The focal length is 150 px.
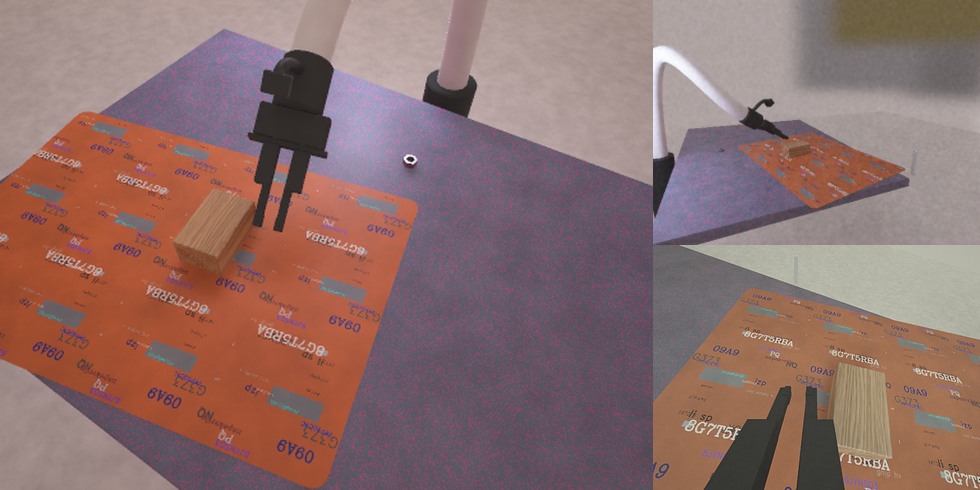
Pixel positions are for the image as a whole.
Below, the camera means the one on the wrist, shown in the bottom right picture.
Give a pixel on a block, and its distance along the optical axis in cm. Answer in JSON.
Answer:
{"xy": [860, 412], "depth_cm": 16.3}

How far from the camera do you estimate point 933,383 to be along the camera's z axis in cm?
25.6

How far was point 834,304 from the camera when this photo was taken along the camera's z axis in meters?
0.346

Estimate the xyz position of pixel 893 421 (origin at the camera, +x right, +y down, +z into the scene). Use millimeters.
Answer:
(107, 75, 208)

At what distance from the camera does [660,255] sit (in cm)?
35.6

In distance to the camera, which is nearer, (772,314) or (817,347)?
(817,347)

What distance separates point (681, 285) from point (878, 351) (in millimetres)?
417

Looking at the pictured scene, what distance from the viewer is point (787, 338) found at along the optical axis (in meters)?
0.265

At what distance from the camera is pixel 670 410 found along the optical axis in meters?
0.175

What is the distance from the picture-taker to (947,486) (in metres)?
0.173

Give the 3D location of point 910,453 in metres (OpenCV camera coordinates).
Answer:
(0.118, 0.108, 0.188)

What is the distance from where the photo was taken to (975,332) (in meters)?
1.910

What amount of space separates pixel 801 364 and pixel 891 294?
7.983ft

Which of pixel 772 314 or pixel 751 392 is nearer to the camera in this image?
pixel 751 392

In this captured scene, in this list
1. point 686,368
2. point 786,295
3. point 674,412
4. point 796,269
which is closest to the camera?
point 674,412

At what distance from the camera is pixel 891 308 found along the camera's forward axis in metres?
1.941

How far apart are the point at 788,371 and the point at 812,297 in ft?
0.694

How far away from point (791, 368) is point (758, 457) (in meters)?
0.162
